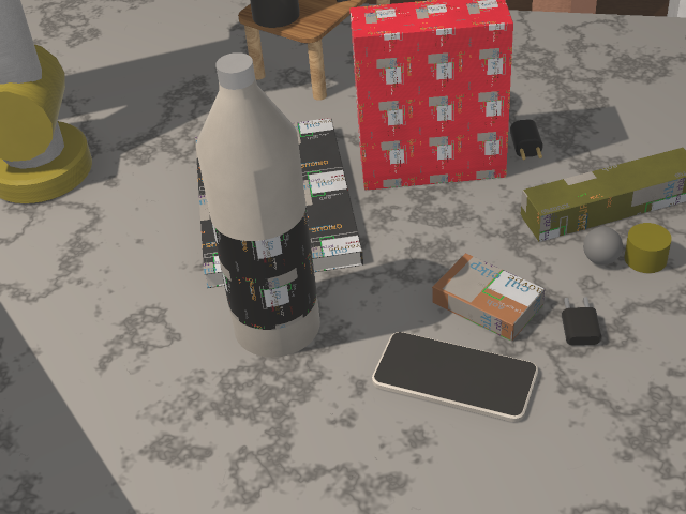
Say how far the phone near [457, 376] is from the box near [605, 195]. Give it in millimetres.
Answer: approximately 279 millimeters
More than 2000 millimeters between the camera and the charger near [581, 324]? (yes/no)
Answer: no
Are the camera and the plug near [526, 138] separated by more than 800 millimeters? (yes/no)
Answer: yes
